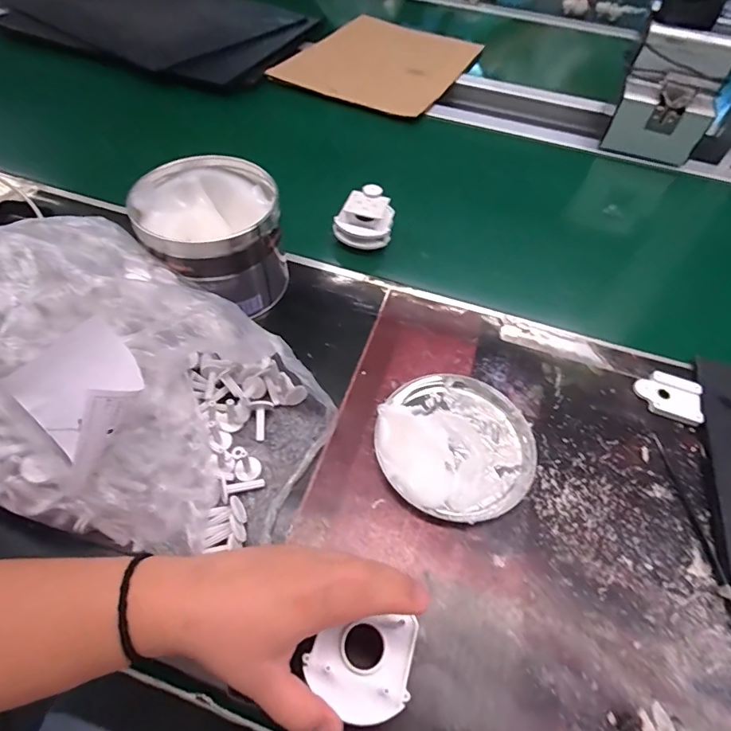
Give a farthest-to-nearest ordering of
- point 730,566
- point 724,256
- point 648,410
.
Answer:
point 724,256
point 648,410
point 730,566

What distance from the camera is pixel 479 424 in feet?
1.307

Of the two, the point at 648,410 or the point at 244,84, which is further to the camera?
the point at 244,84

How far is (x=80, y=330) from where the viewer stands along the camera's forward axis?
0.311 meters

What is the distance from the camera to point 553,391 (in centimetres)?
42.3

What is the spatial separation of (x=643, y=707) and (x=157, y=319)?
41.4 centimetres

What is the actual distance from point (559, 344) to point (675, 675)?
0.274m

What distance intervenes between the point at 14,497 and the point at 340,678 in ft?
0.795

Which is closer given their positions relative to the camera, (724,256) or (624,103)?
(624,103)

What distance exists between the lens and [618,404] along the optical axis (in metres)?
0.418

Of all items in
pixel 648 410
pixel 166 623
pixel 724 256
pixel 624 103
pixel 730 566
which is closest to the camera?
pixel 166 623

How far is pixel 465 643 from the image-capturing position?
302mm

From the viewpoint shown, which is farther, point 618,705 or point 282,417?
point 282,417

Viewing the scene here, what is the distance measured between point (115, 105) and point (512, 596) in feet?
3.944

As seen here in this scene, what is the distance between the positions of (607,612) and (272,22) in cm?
102.4

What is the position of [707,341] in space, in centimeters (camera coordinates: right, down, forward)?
(62.0, -4.4, 82.8)

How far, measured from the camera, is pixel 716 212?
716 millimetres

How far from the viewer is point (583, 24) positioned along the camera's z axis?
1.134 meters

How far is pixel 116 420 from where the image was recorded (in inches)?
11.43

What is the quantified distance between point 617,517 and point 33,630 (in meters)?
0.400

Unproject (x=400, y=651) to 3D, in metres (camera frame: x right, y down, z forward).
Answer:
(0.021, 0.170, 0.271)

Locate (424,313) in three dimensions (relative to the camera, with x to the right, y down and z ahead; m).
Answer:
(0.060, -0.054, 0.471)

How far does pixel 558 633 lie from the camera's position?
305 millimetres
